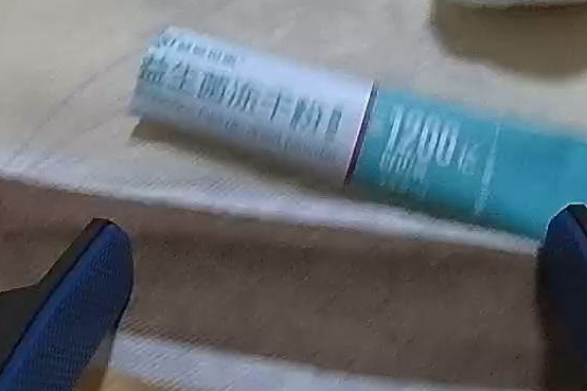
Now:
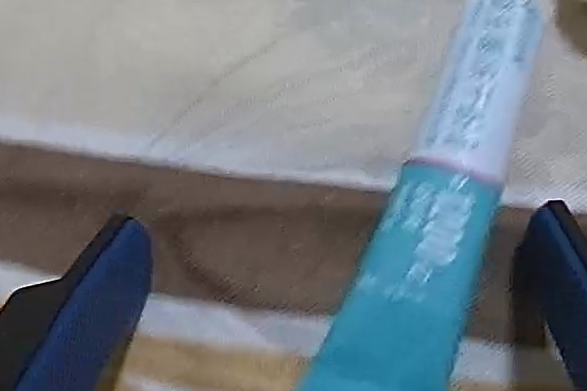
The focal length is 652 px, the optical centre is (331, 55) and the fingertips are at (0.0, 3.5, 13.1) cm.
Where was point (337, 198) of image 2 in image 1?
[169, 218]
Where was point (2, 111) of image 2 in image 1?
out of view
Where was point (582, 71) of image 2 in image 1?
[458, 78]
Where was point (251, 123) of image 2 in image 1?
[99, 137]
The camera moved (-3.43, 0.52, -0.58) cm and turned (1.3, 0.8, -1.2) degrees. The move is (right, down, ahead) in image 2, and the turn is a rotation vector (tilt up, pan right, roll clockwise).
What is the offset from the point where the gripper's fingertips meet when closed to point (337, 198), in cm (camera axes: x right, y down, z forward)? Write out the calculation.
In image 1: (169, 218)
Lens distortion: small
Corrected for the turn = (169, 218) rotated by (-1.3, -0.8, 1.2) degrees = (155, 231)
Parallax in x = 155 − 337 = -182 px
Pixels from centre = 155 − 331 = -176 px
Depth = (focal length × move right − pixels from centre × move ahead) ÷ parallax = (652 × (-3.43) − (-176) × (-0.58)) ÷ (-182) = (-2236.36 − 102.08) ÷ (-182) = -2338.44 ÷ (-182) = 12.8 cm
Right of the camera = (x − centre x) × depth ÷ focal length = (337 − 331) × 12.8 ÷ 652 = 0.1 cm
Down from the camera = (y − centre y) × depth ÷ focal length = (198 − 55) × 12.8 ÷ 652 = 2.8 cm
From the fingertips = (right, down, depth) − fingertips = (0.1, 2.8, 12.8) − (0.0, 3.5, 13.1) = (0.1, -0.7, -0.3) cm
Between the fingers? yes
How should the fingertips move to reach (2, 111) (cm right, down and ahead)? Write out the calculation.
In image 1: out of view, so can't triangulate
Depth by eye ≈ 13.6 cm
Right of the camera ≈ -7.6 cm
Down from the camera ≈ 1.3 cm
From the fingertips = (right, down, depth) − fingertips = (-7.6, 1.3, 13.6) − (0.0, 3.5, 13.1) = (-7.6, -2.2, 0.5) cm
Between the fingers? no
